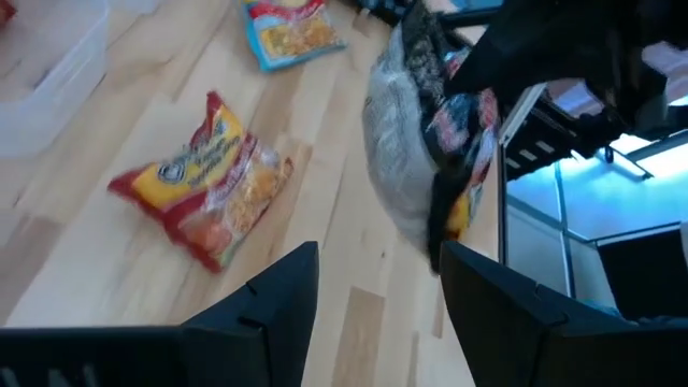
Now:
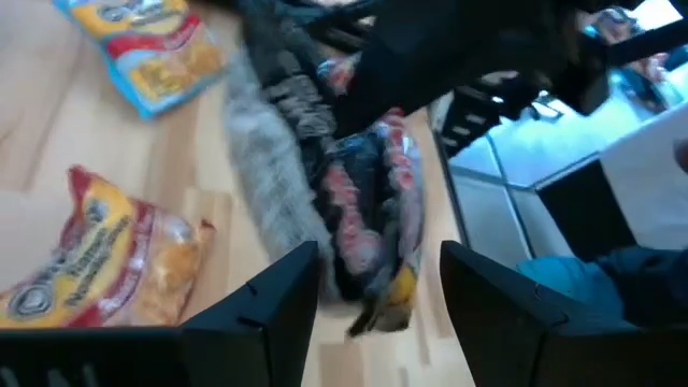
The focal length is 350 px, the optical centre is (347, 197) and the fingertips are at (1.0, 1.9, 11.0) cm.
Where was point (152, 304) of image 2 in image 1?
[238, 206]
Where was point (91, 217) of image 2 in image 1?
[215, 129]
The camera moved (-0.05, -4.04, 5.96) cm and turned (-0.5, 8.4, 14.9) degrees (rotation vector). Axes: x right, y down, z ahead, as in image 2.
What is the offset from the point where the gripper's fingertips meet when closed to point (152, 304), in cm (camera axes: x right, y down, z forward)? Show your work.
Match in image 1: (238, 206)
Lens distortion: small
With the camera's turn undone = (238, 206) rotated by (0.5, -8.4, -14.9) degrees = (185, 240)
Disparity in y = 240 - 304 = -64 px
Pixels from centre = 240 - 197 = 43 px
Depth = (focal length * move down - pixels from centre * move ahead) / disparity = (350 * (-4.04) - 43 * 5.96) / (-64) = (-1414 - 256.28) / (-64) = -1670.28 / (-64) = 26.1 cm
Right of the camera ~ -14.8 cm
Down from the camera ~ 8.1 cm
Offset = (right, down, depth) - fingertips = (-14.8, 8.1, 26.1) - (1.0, 1.9, 11.0) = (-15.8, 6.2, 15.1) cm
Between the fingers? no
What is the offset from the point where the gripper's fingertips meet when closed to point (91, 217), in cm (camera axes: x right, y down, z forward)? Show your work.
Match in image 1: (215, 129)
Lens distortion: small
With the camera's turn undone = (215, 129) rotated by (0.5, -8.4, -14.9) degrees = (138, 167)
Disparity in y = 167 - 217 = -50 px
Pixels from centre = 167 - 197 = -30 px
Depth = (focal length * move down - pixels from centre * move ahead) / disparity = (350 * (-4.04) - (-30) * 5.96) / (-50) = (-1414 - (-178.8)) / (-50) = -1235.2 / (-50) = 24.7 cm
Right of the camera ~ -18.4 cm
Down from the camera ~ 1.5 cm
Offset = (right, down, depth) - fingertips = (-18.4, 1.5, 24.7) - (1.0, 1.9, 11.0) = (-19.4, -0.4, 13.7) cm
Between the fingers? no
